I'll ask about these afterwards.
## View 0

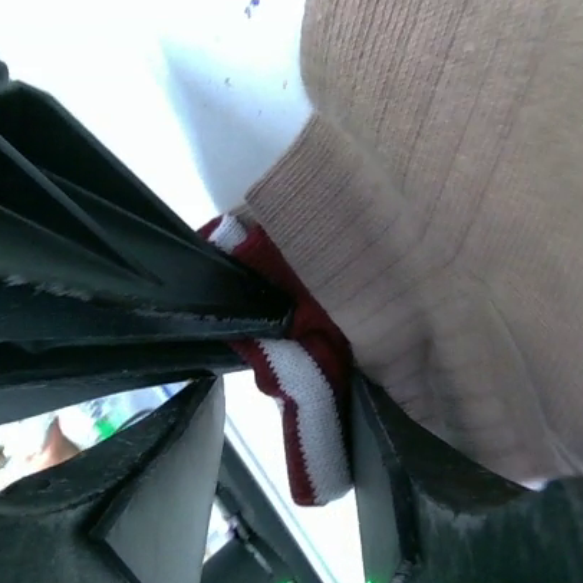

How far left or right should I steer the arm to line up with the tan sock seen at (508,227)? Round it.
4 centimetres right
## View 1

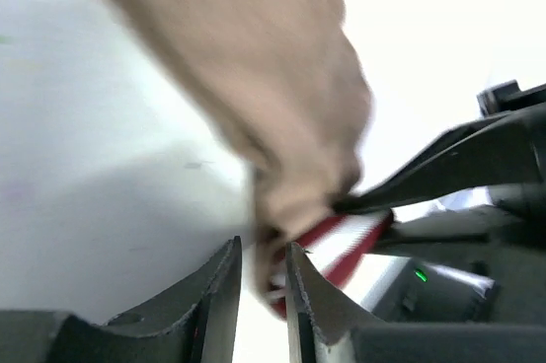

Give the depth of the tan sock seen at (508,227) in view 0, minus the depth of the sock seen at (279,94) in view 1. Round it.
-6 centimetres
